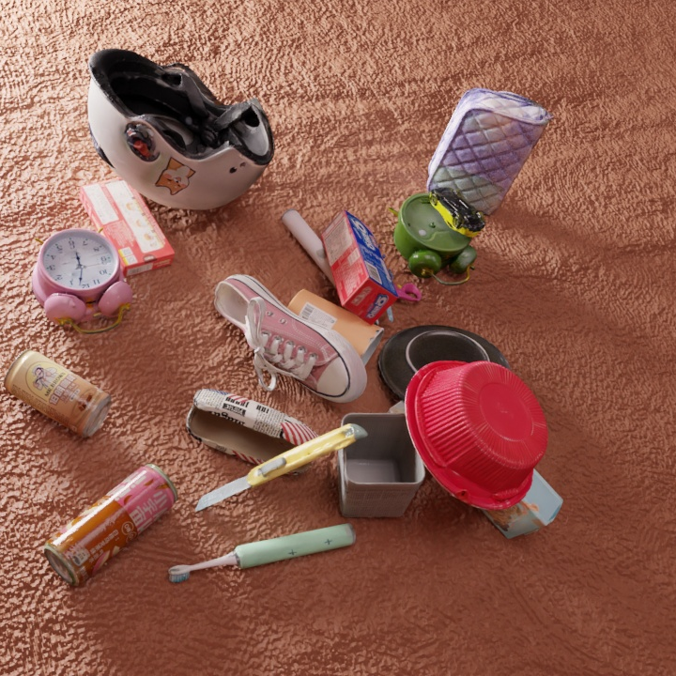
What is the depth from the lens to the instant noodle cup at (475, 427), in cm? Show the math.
Edges: (477, 361), (478, 508)
Physical size across the view ≈ 17.1 cm
Apparent size = sqrt((478 - 477)^2 + (508 - 361)^2) = 147 px
Focal length ≈ 860 px
Distance = focal length * physical size / apparent size = 860 * 17.1 / 147 = 100.0 cm
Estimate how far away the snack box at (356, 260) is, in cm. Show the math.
Edges: (336, 215), (376, 322)
Physical size across the view ≈ 15.6 cm
Apparent size = sqrt((376 - 336)^2 + (322 - 215)^2) = 114 px
Distance = focal length * physical size / apparent size = 860 * 15.6 / 114 = 117.7 cm
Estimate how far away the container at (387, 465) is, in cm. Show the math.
Edges: (381, 413), (381, 517)
Physical size across the view ≈ 12.3 cm
Apparent size = 517 - 413 = 104 px
Distance = focal length * physical size / apparent size = 860 * 12.3 / 104 = 101.7 cm
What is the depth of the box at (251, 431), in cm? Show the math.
Edges: (196, 392), (313, 438)
Physical size across the view ≈ 15.1 cm
Apparent size = sqrt((313 - 196)^2 + (438 - 392)^2) = 126 px
Distance = focal length * physical size / apparent size = 860 * 15.1 / 126 = 103.1 cm
